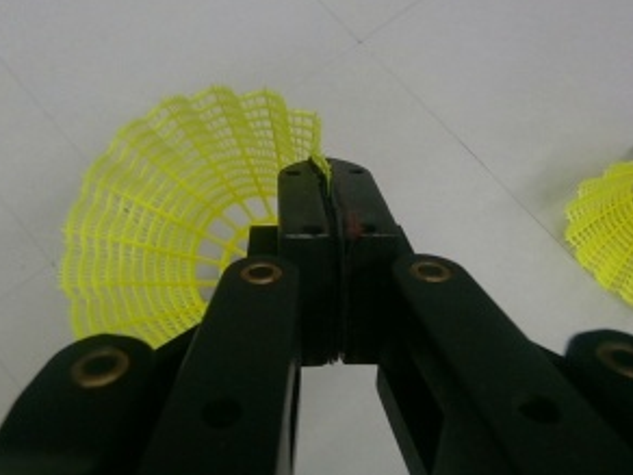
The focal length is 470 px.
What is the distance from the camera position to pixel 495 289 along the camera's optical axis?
183 mm

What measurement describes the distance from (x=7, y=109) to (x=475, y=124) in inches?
7.27

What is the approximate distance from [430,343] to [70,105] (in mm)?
164

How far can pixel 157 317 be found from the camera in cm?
14.8

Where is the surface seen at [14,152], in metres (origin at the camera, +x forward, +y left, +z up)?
(0.163, 0.109, 0.030)

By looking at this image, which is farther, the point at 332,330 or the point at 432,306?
the point at 332,330

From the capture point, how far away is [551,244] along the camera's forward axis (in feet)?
0.63

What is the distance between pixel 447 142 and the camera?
197mm

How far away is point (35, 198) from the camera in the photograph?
16.0 cm

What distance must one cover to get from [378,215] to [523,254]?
0.382ft

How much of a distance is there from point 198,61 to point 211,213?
0.215 feet

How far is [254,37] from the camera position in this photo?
19.4 cm

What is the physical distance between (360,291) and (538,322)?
0.401 feet

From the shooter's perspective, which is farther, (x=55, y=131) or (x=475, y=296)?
(x=55, y=131)

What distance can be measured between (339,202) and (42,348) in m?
0.11

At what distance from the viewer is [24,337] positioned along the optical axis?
0.15m

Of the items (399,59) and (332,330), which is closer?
(332,330)

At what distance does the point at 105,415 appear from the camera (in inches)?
2.10

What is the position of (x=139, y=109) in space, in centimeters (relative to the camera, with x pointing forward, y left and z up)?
(17.6, 6.8, 4.9)

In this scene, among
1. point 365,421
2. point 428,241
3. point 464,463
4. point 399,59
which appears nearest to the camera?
point 464,463

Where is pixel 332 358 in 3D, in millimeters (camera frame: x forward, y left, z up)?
(93, -3, -24)

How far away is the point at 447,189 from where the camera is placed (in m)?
0.19

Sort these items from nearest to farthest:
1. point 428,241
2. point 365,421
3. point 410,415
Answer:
point 410,415 < point 365,421 < point 428,241
